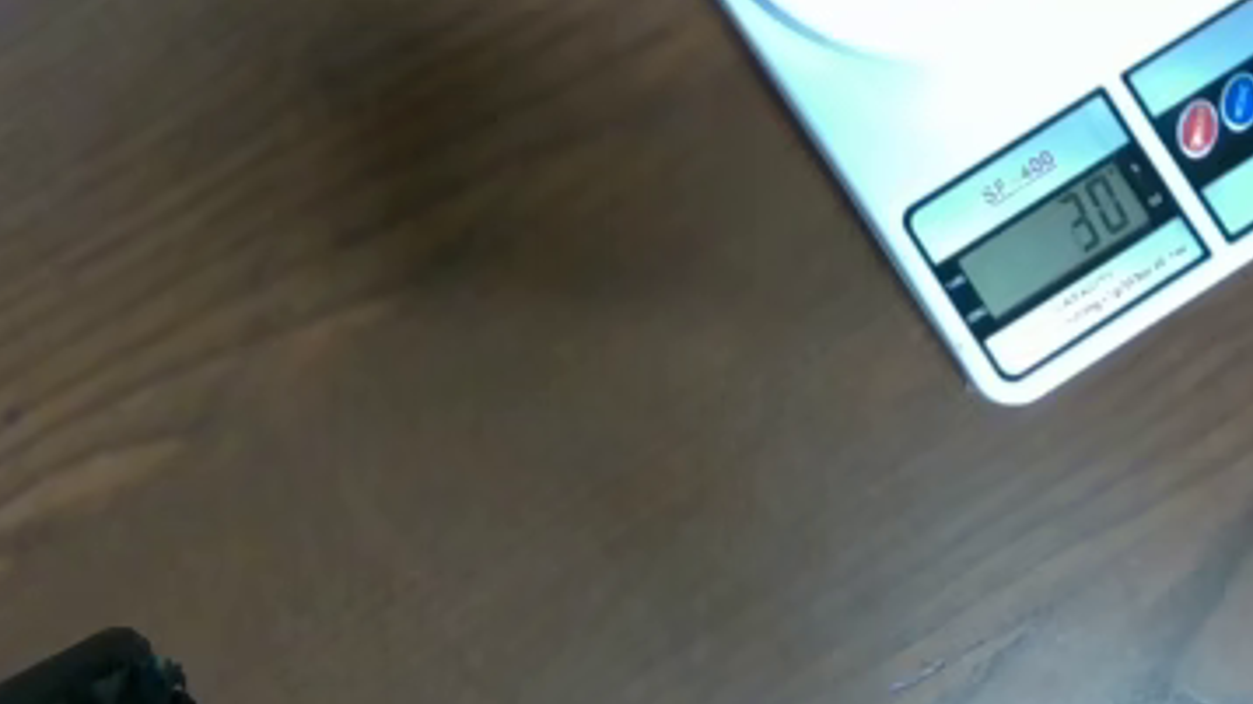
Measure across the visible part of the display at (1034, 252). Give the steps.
Physical size ≈ 5.2 cm
Endpoints: (977, 289), (1133, 189)
Size in pixels = sqrt((1133 - 977)^2 + (289 - 189)^2) = 185 px
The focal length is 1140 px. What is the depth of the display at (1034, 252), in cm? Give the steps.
Distance from the camera = focal length * physical size / size in pixels = 1140 * 5.2 / 185 = 32.0 cm
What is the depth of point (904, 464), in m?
0.318
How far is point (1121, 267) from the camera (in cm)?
30.9
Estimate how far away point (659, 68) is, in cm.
34.2
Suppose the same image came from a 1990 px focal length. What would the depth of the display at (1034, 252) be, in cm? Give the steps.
Distance from the camera = focal length * physical size / size in pixels = 1990 * 5.2 / 185 = 55.9 cm
